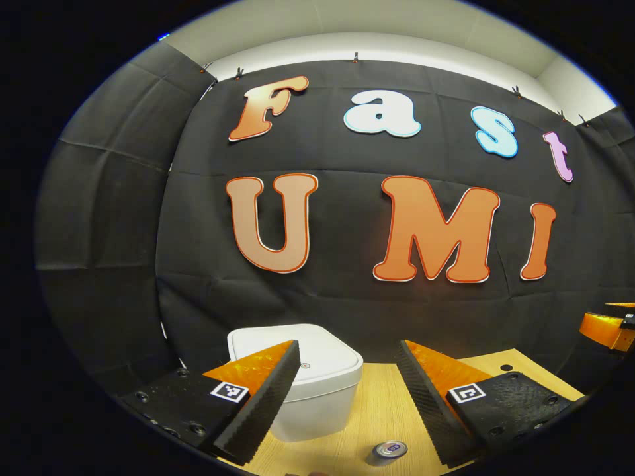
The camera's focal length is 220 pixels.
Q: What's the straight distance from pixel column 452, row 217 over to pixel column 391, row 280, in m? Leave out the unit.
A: 0.266
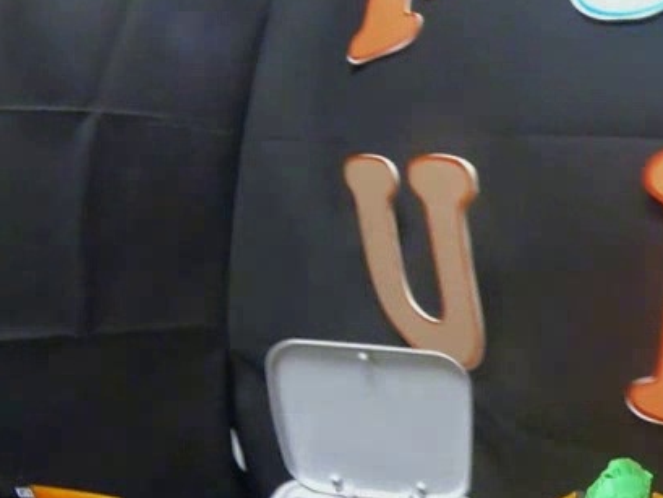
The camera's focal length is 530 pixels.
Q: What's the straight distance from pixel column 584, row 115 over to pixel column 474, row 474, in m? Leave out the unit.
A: 0.586
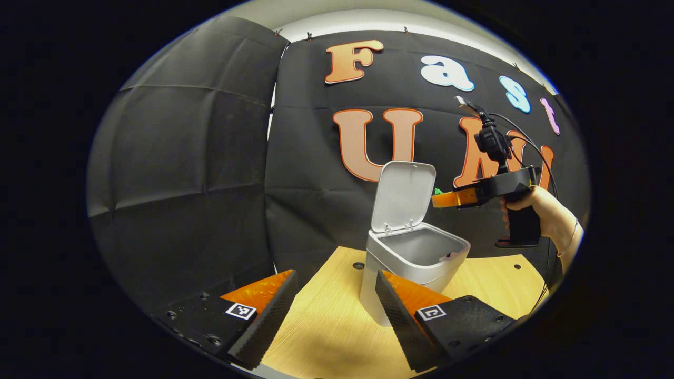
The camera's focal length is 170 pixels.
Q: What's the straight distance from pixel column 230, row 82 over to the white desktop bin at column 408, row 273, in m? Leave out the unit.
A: 0.852
